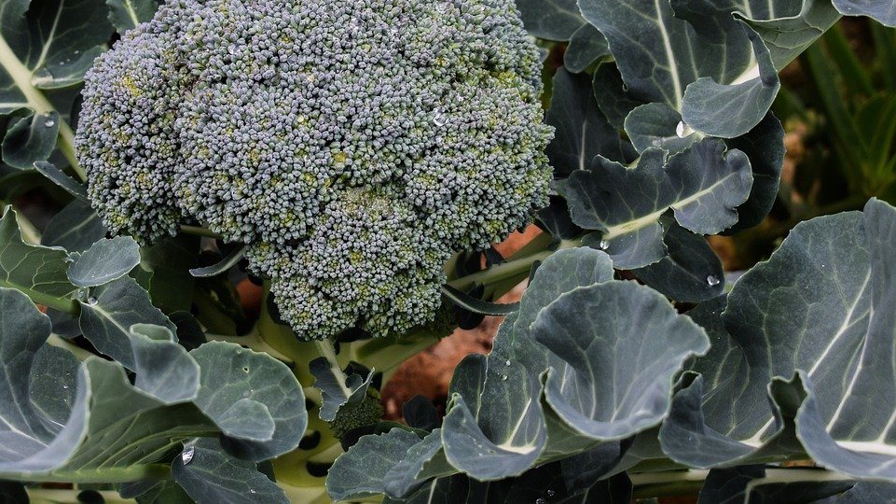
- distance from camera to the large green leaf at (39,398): 17.8 in
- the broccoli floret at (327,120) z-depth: 19.3 in
